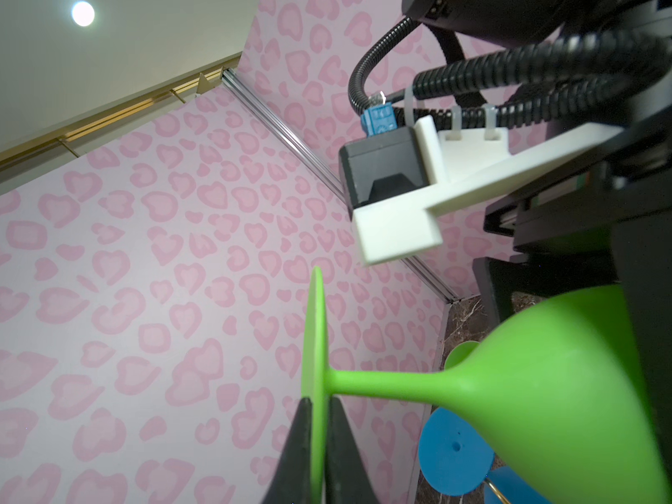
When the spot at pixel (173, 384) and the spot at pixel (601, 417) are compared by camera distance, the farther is the spot at pixel (173, 384).
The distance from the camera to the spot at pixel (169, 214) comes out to 0.587 m.
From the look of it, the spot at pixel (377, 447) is 0.635 m from the camera.
